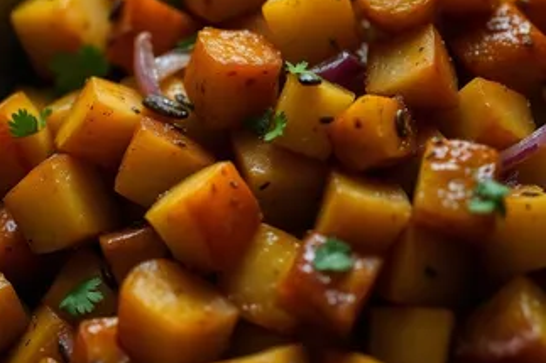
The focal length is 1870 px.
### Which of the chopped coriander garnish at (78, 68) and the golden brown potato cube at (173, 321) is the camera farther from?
The chopped coriander garnish.

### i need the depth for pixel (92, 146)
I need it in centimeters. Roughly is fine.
40 centimeters.

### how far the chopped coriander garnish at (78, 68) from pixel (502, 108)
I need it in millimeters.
102 millimeters.

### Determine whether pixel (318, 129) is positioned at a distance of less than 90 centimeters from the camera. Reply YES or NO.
YES.

